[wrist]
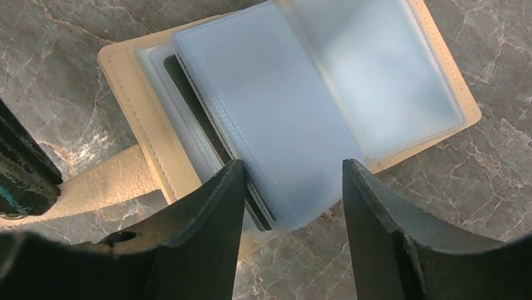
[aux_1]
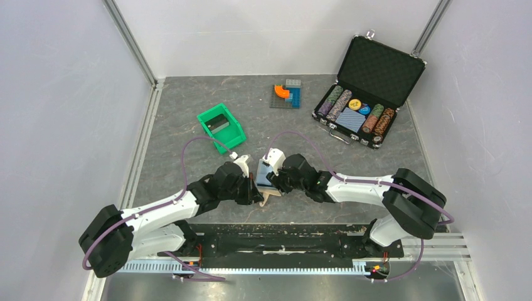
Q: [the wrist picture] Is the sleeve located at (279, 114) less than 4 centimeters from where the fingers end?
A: yes
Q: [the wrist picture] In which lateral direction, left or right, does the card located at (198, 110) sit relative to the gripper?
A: left
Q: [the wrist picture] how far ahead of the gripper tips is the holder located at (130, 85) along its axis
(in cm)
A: 2.9
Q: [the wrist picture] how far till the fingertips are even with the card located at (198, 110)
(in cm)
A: 2.2
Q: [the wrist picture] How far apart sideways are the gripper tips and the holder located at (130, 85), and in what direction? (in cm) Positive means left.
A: 6.9
